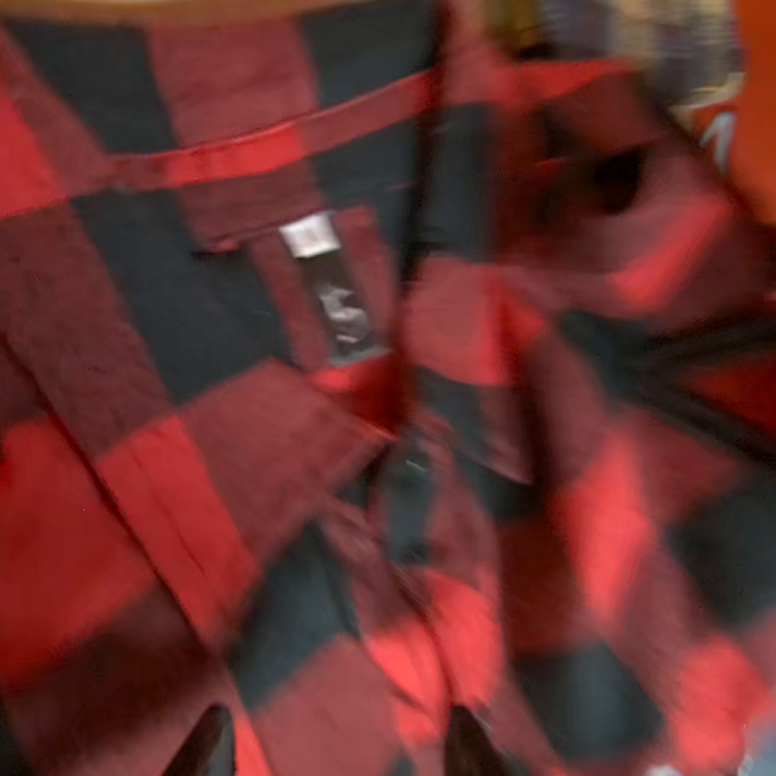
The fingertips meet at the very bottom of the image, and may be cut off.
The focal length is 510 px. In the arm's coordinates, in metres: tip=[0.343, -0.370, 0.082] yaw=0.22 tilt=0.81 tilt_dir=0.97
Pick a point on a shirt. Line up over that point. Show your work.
Shirt: pixel (29, 492)
Going straight down, the gripper lands at: (257, 684)
Gap right in the picture ≈ -0.044 m
Gap up in the picture ≈ 0.042 m
Picture right, in the arm's axes = (cos(yaw), sin(yaw)) = (cos(0.22), sin(0.22)) = (0.976, 0.218)
Picture up, in the arm's axes = (-sin(yaw), cos(yaw)) = (-0.218, 0.976)
Move = gap right · picture right + gap up · picture up = -0.044 · (0.976, 0.218) + 0.042 · (-0.218, 0.976) = (-0.052, 0.031) m
New position = tip + move = (0.343, -0.370) + (-0.052, 0.031) = (0.291, -0.339) m
Length of the move = √((-0.052)² + 0.031²) = 0.061 m
Lined up already (within 0.02 m)? 0.061 ≥ 0.02, so no
